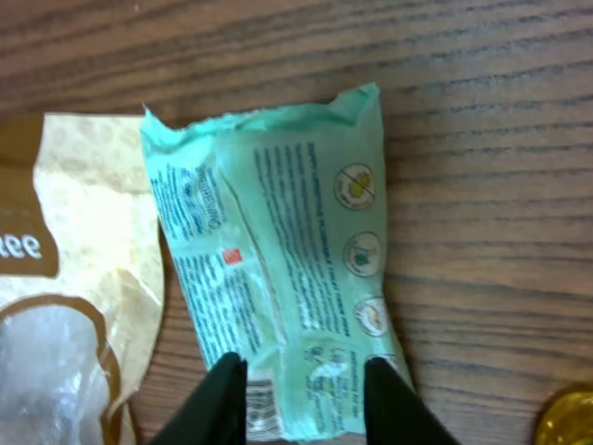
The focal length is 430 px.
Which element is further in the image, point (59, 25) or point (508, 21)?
point (59, 25)

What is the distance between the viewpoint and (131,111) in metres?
0.162

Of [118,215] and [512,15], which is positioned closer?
[512,15]

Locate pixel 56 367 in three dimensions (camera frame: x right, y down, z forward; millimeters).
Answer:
(-98, 59, 177)

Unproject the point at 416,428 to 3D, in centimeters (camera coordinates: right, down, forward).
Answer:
(1.8, 3.1, 6.2)

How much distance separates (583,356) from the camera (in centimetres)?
14.0

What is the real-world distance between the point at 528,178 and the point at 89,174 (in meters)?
0.149

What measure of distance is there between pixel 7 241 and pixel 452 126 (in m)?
0.169

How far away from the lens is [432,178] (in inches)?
5.54

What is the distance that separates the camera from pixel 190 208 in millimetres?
135

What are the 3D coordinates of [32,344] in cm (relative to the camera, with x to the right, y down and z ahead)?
(-10.8, 5.0, 17.9)

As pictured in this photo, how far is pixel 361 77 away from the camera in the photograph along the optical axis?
140 millimetres

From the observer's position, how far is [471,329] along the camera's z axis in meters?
0.147

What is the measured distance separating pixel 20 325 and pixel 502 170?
195mm

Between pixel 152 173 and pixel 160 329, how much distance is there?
75 millimetres

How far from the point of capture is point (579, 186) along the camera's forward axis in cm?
13.1

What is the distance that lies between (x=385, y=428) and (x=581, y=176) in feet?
0.357

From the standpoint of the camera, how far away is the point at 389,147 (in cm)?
14.2

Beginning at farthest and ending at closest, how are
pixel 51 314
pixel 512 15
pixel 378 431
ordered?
pixel 51 314 > pixel 512 15 > pixel 378 431

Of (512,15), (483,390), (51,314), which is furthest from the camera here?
(51,314)

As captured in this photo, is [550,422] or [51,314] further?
[51,314]

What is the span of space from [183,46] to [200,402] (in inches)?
4.93

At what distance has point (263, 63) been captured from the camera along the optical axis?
147 mm
